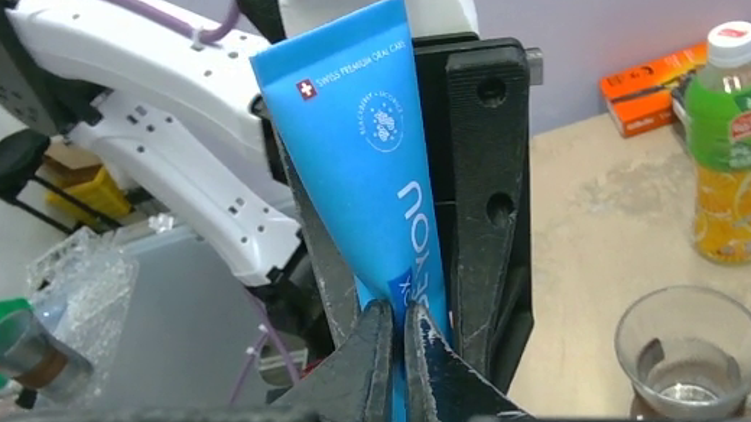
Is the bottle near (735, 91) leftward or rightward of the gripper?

right

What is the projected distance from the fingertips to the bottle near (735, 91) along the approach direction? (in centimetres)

24.7

